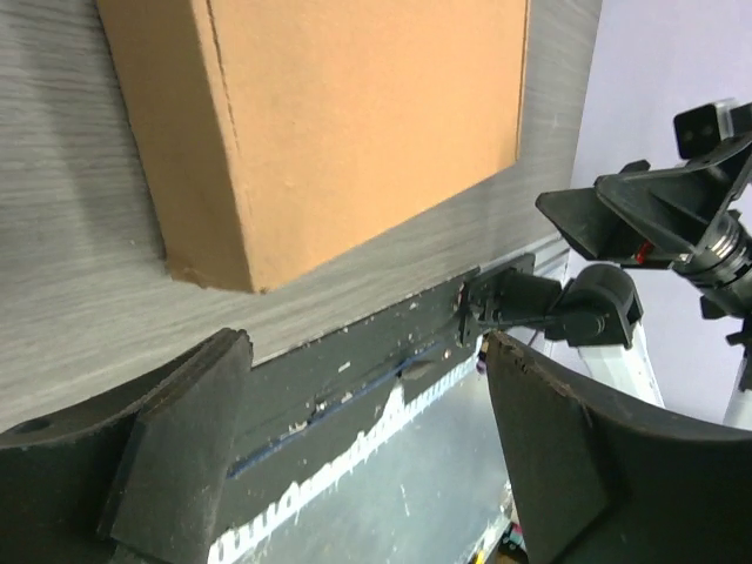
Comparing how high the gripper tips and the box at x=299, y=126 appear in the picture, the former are lower.
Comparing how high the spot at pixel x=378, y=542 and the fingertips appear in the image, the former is lower.
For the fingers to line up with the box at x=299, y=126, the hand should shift 2.5 centimetres left.
